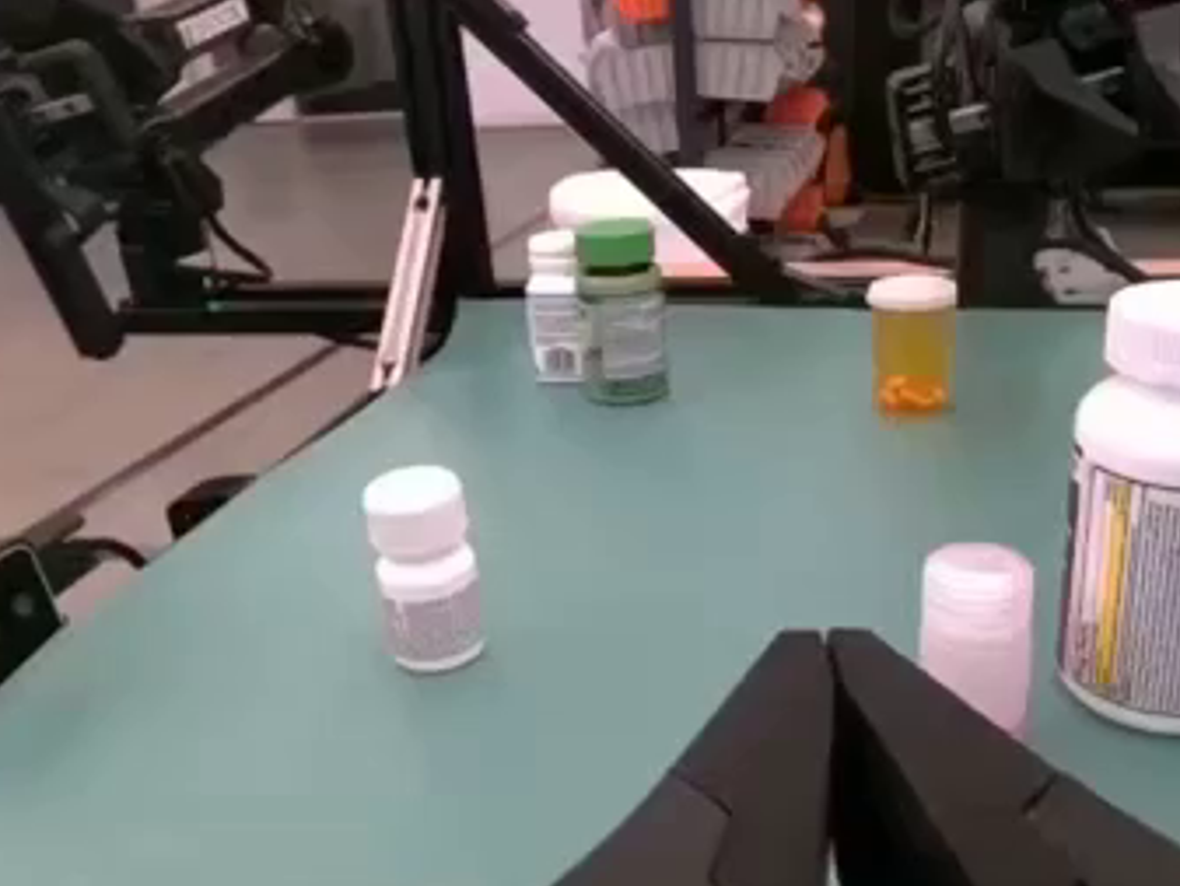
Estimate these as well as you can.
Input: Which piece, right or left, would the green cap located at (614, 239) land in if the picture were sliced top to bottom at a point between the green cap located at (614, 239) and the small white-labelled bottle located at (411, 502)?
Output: right
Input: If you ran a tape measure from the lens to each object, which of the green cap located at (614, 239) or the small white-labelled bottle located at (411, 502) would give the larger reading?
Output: the green cap
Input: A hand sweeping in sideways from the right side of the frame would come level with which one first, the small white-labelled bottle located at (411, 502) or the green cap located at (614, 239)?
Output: the green cap
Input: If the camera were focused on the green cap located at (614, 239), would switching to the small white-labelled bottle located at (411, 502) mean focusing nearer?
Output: yes
